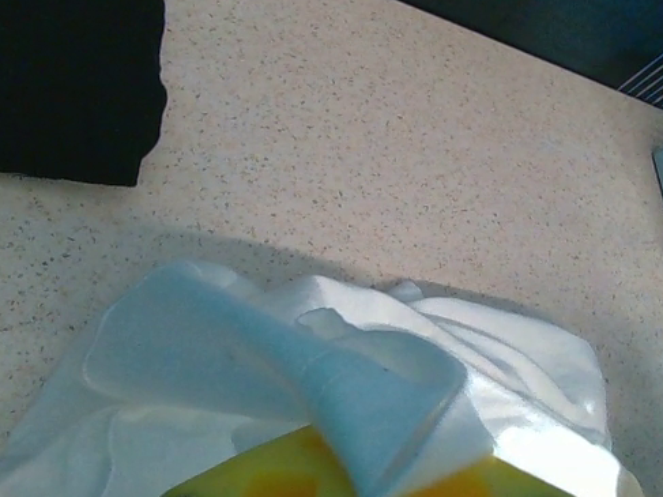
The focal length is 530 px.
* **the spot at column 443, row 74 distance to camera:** 568 mm.
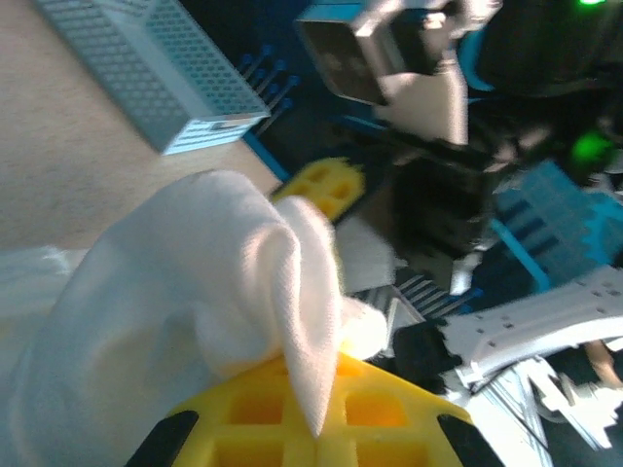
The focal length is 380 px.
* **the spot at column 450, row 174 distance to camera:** 164 mm.
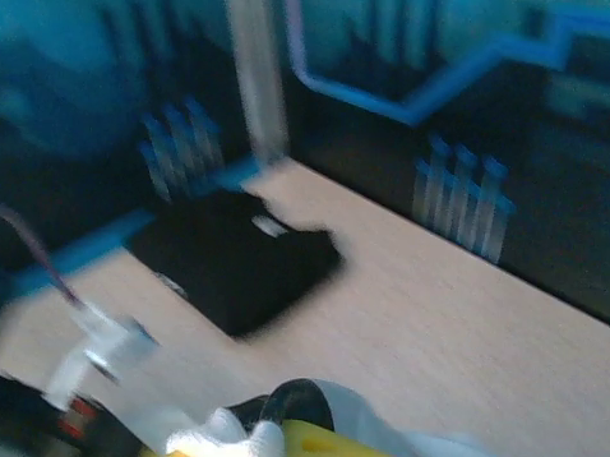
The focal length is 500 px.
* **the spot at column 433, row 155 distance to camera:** 633 mm.
